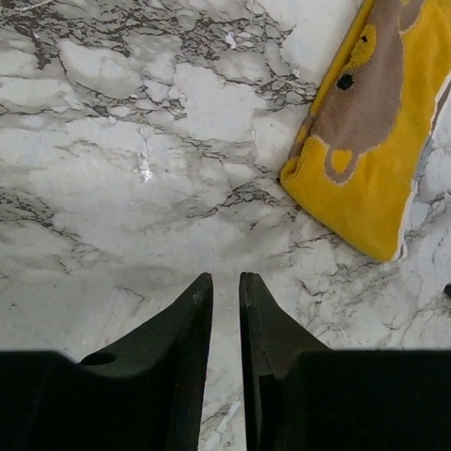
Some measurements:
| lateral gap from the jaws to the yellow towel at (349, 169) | Right 82 mm |
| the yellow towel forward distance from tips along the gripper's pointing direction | 138 mm |
